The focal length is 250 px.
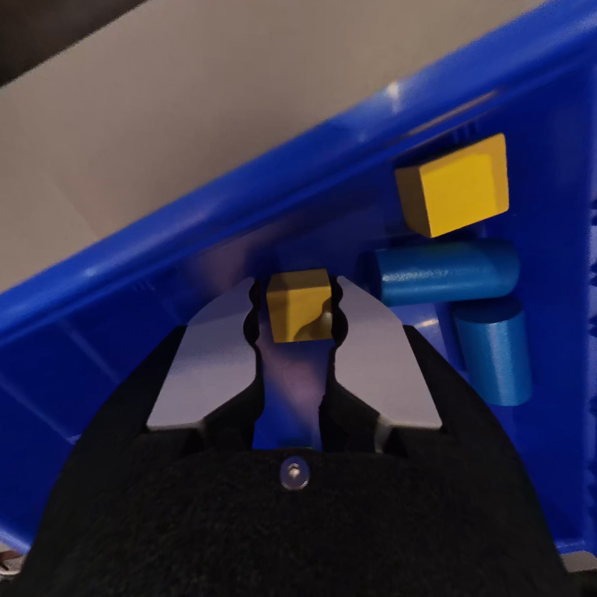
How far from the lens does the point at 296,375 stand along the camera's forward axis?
0.573 feet

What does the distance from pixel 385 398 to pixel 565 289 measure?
96 mm

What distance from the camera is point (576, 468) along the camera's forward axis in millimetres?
142

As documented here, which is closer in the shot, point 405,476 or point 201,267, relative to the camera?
point 405,476

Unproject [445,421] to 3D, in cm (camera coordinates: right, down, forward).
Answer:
(3.6, 3.0, 6.2)

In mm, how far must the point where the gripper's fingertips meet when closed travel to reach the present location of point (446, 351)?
108

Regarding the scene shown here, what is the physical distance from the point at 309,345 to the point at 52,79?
0.595ft

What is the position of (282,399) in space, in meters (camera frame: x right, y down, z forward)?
(-0.012, 0.074, 0.184)

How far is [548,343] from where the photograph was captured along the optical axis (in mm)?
121

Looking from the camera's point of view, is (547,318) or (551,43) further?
(547,318)

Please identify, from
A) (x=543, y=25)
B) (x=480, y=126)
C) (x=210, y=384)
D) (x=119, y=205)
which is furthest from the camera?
(x=119, y=205)

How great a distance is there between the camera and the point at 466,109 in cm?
5.1

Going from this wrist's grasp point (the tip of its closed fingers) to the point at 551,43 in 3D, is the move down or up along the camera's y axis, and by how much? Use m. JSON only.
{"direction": "up", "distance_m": 0.028}

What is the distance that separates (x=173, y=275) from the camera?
0.476ft

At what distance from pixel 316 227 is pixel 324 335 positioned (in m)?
0.057

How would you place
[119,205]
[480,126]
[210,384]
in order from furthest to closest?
1. [119,205]
2. [480,126]
3. [210,384]

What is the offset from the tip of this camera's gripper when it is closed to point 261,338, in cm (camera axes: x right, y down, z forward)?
(-2.3, 3.6, 1.9)

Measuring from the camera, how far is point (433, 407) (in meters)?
0.065

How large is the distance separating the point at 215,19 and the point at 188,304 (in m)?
0.133

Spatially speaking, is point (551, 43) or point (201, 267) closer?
point (551, 43)

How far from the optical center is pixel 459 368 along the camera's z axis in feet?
0.551

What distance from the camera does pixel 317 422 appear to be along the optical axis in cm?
19.3

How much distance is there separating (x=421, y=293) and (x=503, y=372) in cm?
6.8

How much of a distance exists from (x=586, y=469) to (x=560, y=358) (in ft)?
0.239

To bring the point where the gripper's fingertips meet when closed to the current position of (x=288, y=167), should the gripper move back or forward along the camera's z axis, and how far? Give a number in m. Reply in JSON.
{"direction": "back", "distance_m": 0.099}

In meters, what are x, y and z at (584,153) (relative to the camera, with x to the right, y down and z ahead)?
(0.088, -0.044, 0.077)

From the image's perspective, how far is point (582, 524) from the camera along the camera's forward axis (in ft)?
0.521
